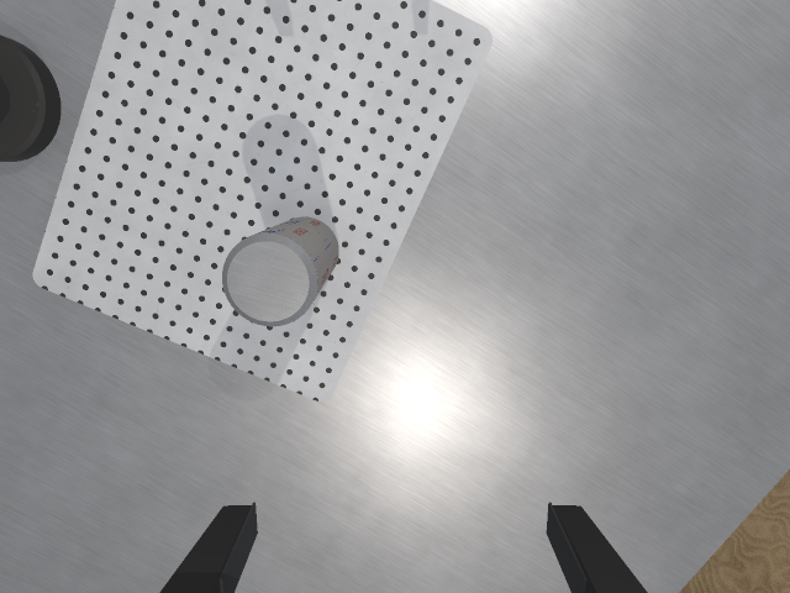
**Where does the can sit, left or right, with respect to the gripper? Answer in JSON.**
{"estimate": "left"}

**Along the approach direction, how far must the gripper still advance to reach the can? (in millimetres) Answer in JSON.**
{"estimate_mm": 166}

**If we only count the gripper's forward direction, how far is the spot at pixel (422, 26) from the fingertips? (in millimetres) Answer in JSON.**
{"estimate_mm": 301}

**What lateral and vertical jog brings the TCP onto the line toward the spot at pixel (422, 26)? (in millimetres) Answer in JSON. Use signs: + is right and down.**
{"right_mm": 17, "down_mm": -190}

**What planar move lines the claw up with the spot at pixel (525, 31), no forward motion? (in millimetres) Answer in JSON. Positive means right and down.**
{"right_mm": 93, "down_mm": -188}

**Lateral offset direction of the spot at pixel (757, 287) relative to the TCP: left or right? Answer in JSON.**
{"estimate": "right"}

**if the hand moves 580 millimeters straight ahead, does it still fall short of the spot at pixel (525, 31)
Answer in JSON.**
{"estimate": false}

**After going 400 millimeters forward, am I still short of the spot at pixel (757, 287)? Answer in JSON.**
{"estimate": false}

